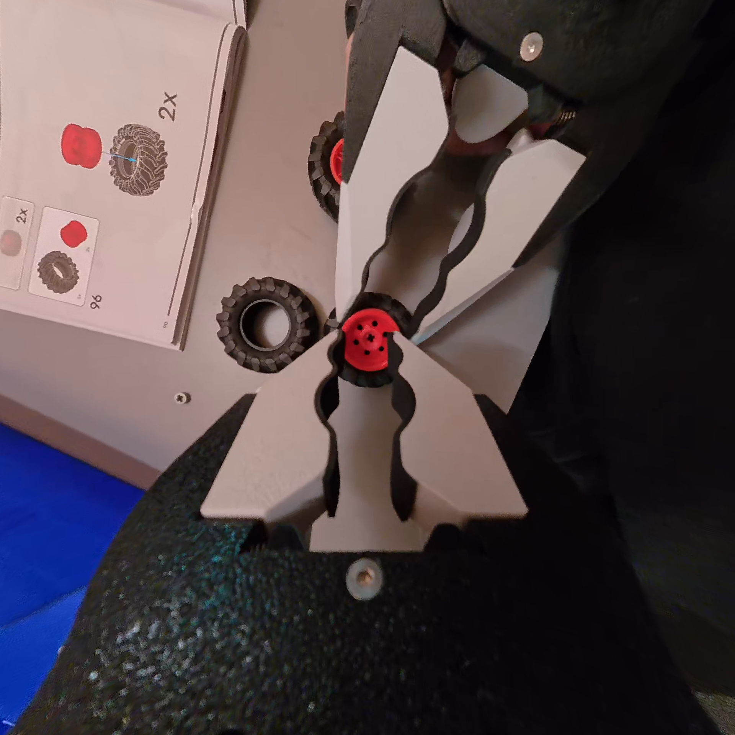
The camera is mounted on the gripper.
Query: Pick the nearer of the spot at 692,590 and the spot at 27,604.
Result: The nearer one is the spot at 27,604.
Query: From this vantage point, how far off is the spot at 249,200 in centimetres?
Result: About 19.1 cm.
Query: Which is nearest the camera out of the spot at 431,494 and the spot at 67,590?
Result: The spot at 431,494, I think.
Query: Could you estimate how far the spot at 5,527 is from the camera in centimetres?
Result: Somewhere near 13.4 cm.
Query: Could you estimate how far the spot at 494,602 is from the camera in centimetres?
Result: Approximately 4.7 cm.
